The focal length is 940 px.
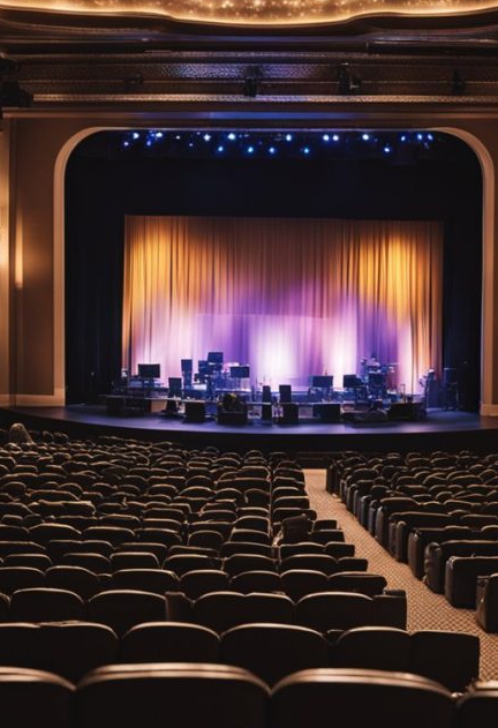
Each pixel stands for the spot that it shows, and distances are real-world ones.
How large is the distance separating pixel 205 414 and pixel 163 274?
6.70m

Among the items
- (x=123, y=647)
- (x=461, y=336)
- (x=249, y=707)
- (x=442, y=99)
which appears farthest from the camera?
(x=461, y=336)

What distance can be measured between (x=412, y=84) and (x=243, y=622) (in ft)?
48.9

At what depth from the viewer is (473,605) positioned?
762 centimetres

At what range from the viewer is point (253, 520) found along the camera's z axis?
8.52 m

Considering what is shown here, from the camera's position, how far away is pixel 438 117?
19.3 m

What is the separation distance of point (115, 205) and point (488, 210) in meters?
8.60

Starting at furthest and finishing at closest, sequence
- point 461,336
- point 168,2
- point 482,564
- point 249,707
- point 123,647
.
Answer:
1. point 461,336
2. point 168,2
3. point 482,564
4. point 123,647
5. point 249,707

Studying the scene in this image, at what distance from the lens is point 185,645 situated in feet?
12.5

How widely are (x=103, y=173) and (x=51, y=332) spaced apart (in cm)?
447

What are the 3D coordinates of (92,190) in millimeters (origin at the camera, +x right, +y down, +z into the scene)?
(-3672, -4067, 21985)

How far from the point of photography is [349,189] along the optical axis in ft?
72.2

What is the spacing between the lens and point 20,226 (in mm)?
19704

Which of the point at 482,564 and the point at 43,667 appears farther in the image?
the point at 482,564

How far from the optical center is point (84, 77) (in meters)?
18.0

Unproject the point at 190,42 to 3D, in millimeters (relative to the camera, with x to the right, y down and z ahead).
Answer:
(-1014, -5604, 16258)

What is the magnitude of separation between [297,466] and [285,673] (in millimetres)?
10040

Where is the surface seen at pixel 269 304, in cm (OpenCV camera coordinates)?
(54, -160, 2500)

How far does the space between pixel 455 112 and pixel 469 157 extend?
1793 millimetres

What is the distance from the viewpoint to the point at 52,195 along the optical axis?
1971cm

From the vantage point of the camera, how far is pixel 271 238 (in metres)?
24.8

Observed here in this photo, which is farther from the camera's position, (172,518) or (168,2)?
(168,2)

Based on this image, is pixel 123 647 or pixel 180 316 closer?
pixel 123 647
